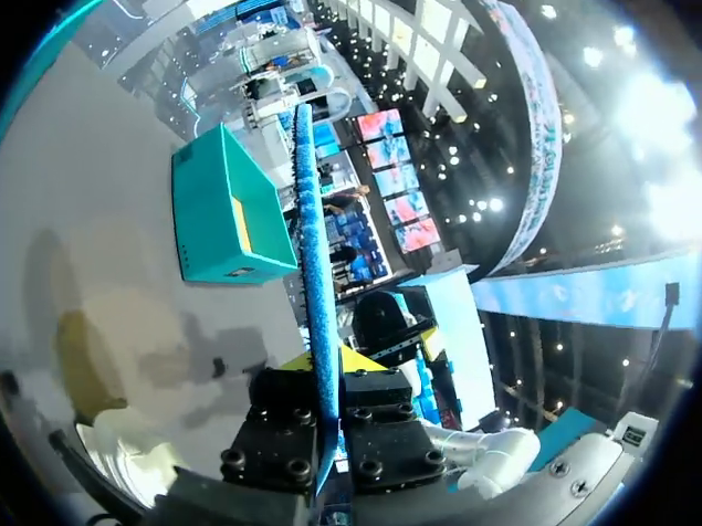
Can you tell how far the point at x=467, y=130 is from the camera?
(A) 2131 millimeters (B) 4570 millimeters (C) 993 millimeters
(B)
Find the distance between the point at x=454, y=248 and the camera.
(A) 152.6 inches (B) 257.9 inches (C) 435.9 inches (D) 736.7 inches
(B)
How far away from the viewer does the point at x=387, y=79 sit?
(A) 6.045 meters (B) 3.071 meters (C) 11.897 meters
(A)
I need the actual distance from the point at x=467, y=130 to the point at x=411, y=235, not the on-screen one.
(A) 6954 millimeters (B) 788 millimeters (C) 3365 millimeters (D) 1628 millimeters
(C)
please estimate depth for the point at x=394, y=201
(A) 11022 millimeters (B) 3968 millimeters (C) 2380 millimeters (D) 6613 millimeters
(D)
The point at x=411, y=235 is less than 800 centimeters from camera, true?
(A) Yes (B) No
(A)
